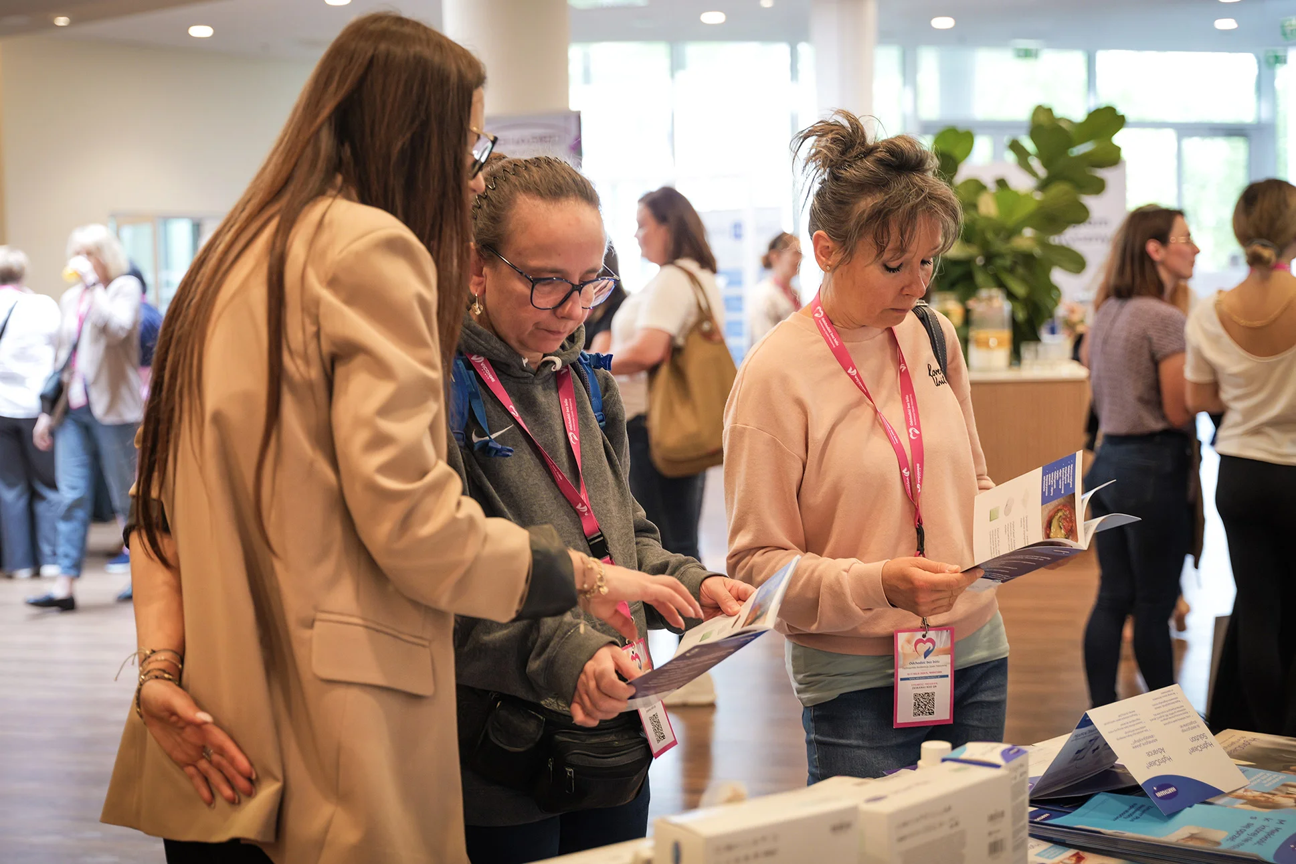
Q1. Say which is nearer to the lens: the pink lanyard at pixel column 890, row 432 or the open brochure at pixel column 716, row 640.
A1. The open brochure

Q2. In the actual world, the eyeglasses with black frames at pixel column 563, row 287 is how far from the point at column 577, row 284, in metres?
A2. 0.021 metres

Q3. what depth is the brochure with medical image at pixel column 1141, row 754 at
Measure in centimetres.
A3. 234.4 centimetres

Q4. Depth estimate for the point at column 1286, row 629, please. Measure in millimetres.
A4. 4187 millimetres

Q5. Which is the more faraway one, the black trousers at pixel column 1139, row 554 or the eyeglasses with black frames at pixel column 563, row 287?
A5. The black trousers

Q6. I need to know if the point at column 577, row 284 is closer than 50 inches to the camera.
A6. No

